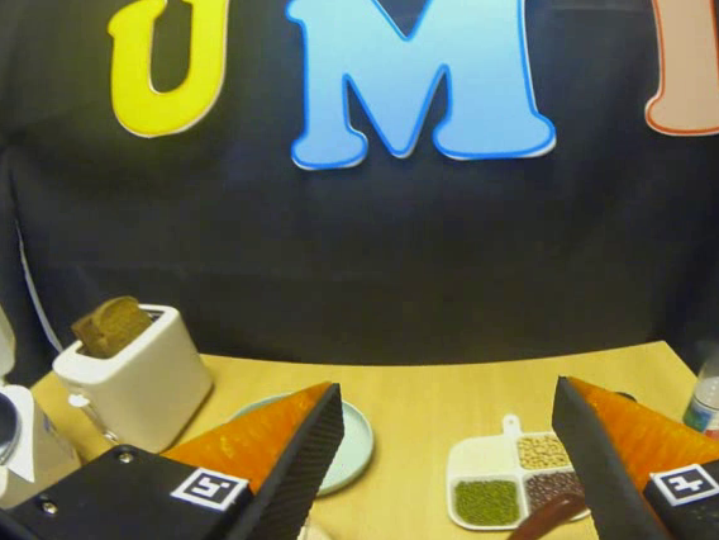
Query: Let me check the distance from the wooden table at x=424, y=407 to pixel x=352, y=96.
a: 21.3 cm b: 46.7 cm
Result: b
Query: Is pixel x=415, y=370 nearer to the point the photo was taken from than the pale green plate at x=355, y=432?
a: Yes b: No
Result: b
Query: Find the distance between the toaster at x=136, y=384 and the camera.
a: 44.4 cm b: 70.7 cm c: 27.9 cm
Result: a
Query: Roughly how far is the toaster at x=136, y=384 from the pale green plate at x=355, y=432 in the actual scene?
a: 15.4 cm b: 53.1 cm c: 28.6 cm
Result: c
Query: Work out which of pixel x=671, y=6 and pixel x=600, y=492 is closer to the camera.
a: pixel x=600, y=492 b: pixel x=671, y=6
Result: a
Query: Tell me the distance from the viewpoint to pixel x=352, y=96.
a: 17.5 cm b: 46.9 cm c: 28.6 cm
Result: b
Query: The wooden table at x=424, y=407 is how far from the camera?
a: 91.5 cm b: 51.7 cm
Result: b
